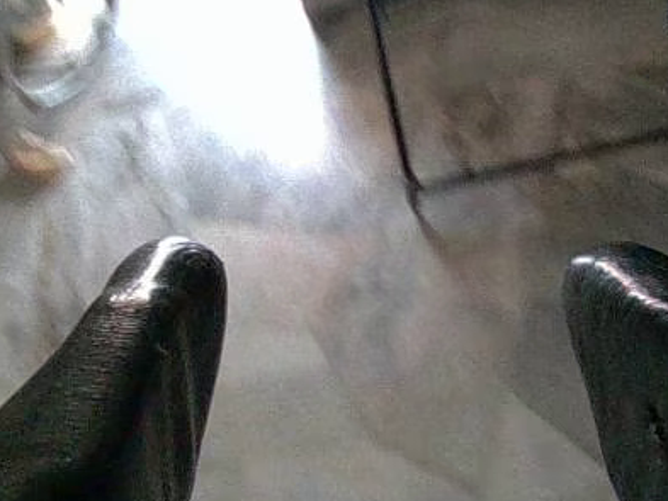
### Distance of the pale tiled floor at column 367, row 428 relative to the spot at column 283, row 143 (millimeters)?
Roughly 625 mm in a straight line.

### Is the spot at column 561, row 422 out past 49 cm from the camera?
Yes

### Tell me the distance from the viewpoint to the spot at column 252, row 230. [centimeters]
Its depth is about 114.5 cm.

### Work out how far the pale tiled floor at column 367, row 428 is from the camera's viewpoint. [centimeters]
It's 84.8 cm away.

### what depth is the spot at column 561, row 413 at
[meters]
It's roughly 0.799 m from the lens.

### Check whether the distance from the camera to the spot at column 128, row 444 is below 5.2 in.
Yes

